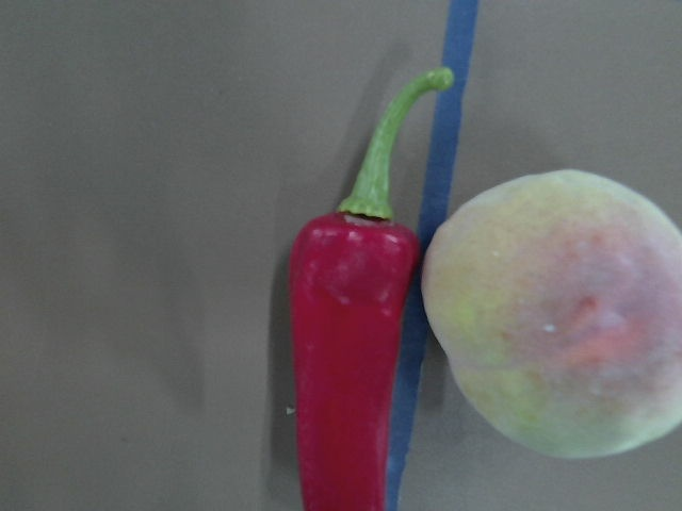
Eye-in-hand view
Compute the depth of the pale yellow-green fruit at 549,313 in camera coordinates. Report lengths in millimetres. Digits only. 118
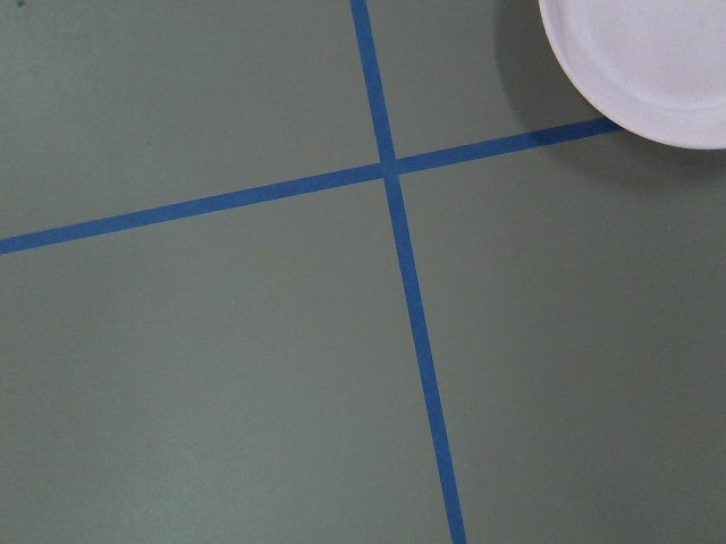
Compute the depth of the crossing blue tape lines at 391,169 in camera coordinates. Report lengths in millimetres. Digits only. 339
